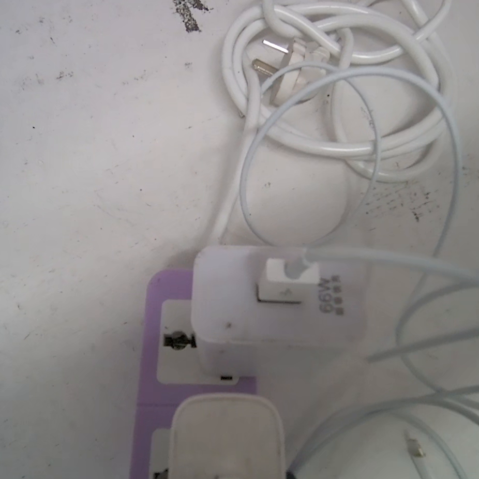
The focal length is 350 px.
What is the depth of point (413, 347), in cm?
17.7
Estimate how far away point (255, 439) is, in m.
0.08
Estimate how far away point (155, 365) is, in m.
0.14
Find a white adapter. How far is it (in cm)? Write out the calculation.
Location: (256, 339)
Opposite edges: (191, 310), (364, 313)
Span in the image = √((364 - 191)² + (313 - 310)²) = 173 px
Actual span ≈ 4.9 cm
Depth = focal length · actual span / span in the image = 350 · 4.9 / 173 = 9.9 cm
